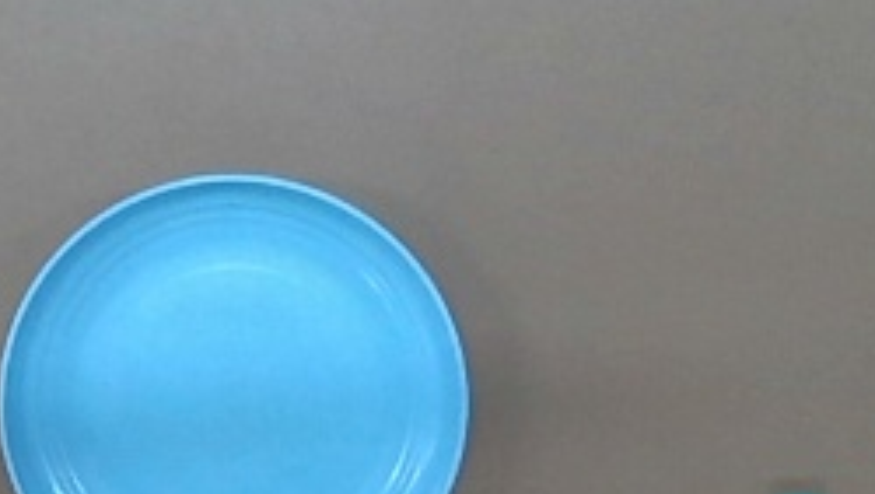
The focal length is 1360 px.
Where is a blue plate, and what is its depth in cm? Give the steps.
Position in the image: (232, 408)
Opposite edges: (1, 404), (467, 404)
Size in pixels = 467 - 1 = 466 px
Actual size ~ 19.7 cm
Distance from the camera = focal length * actual size / size in pixels = 1360 * 19.7 / 466 = 57.5 cm
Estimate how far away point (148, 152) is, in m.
0.57
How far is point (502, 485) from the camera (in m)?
0.60
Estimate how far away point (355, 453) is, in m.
0.59
